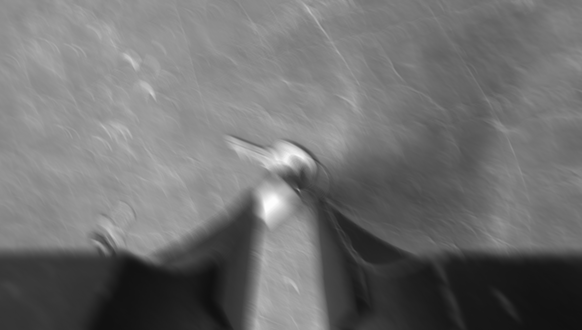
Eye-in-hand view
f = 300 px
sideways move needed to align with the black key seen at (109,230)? left 0.154 m
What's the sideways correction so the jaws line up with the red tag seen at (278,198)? left 0.004 m
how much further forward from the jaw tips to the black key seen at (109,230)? 0.036 m
